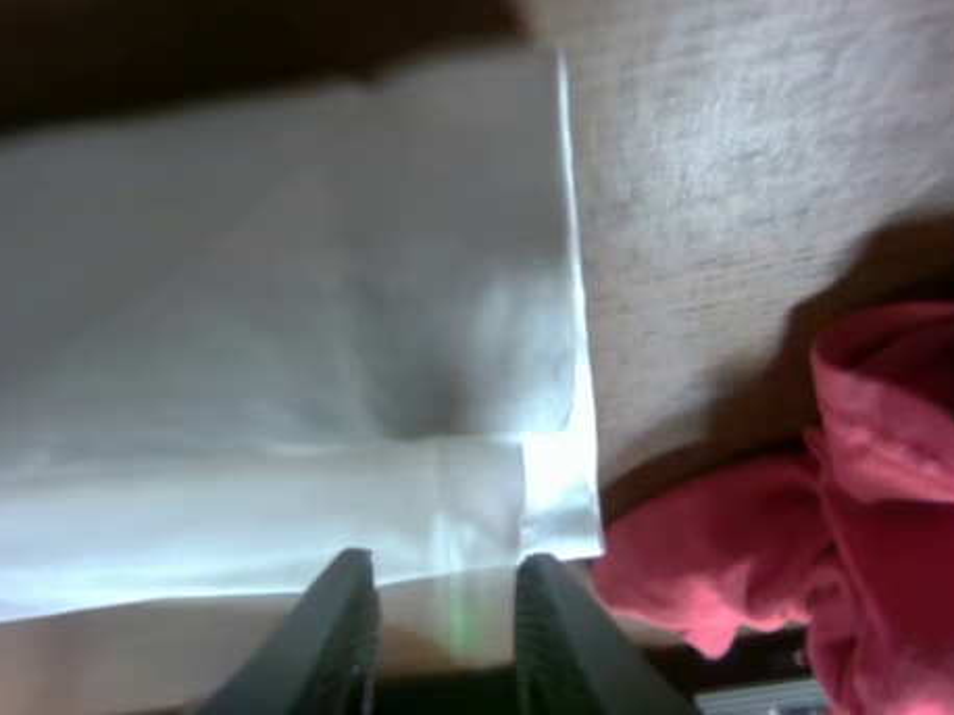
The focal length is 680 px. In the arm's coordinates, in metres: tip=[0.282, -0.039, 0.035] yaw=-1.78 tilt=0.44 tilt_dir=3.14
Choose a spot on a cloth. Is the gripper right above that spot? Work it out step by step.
Cloth: pixel (915, 536)
Going straight down, the gripper lands at: (420, 342)
Offset right in the picture ≈ 0.099 m
Offset up in the picture ≈ -0.037 m
Picture right, in the arm's axes = (cos(yaw), sin(yaw)) = (cos(-1.78), sin(-1.78)) = (-0.208, -0.978)
Picture up, in the arm's axes = (-sin(yaw), cos(yaw)) = (0.978, -0.208)
Move = offset right * picture right + offset up * picture up = 0.099 * (-0.208, -0.978) + (-0.037) * (0.978, -0.208) = (-0.057, -0.089) m
Goal = tip + move = (0.282, -0.039) + (-0.057, -0.089) = (0.225, -0.128) m
Length of the move = sqrt((-0.057)^2 + (-0.089)^2) = 0.106 m
Lined up (within 0.02 m)? 0.106 >= 0.02, so no
